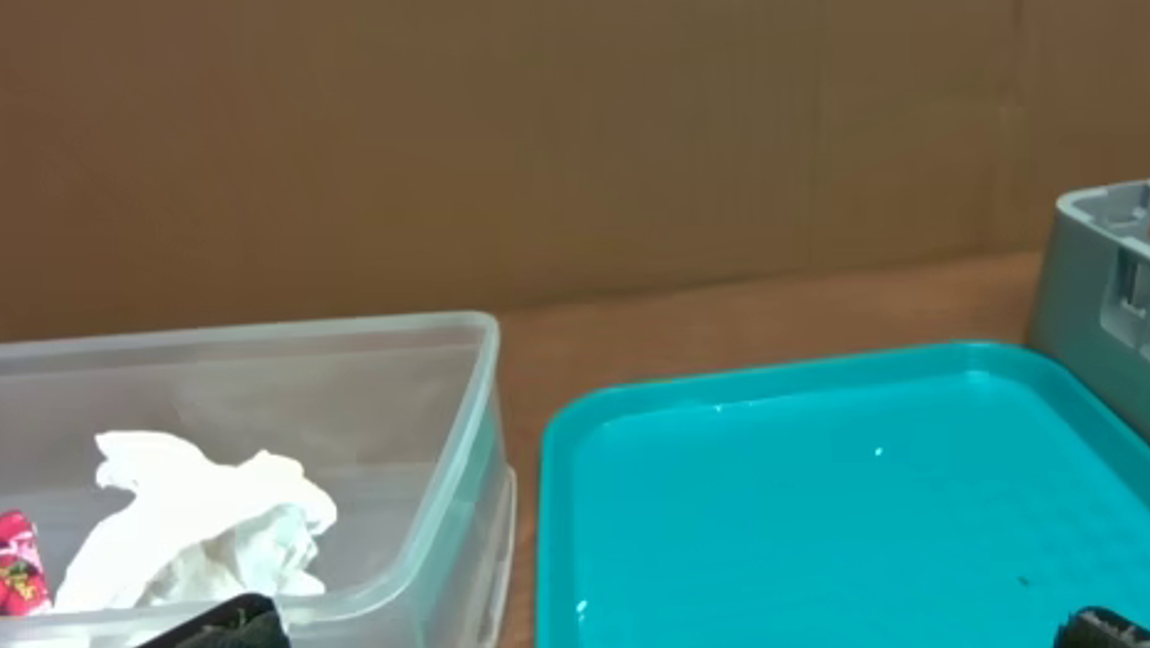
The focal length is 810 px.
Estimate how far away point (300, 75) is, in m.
0.531
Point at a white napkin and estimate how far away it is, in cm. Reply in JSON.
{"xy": [208, 540], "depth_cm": 32.4}
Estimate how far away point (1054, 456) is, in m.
0.414
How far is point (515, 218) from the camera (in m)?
0.595
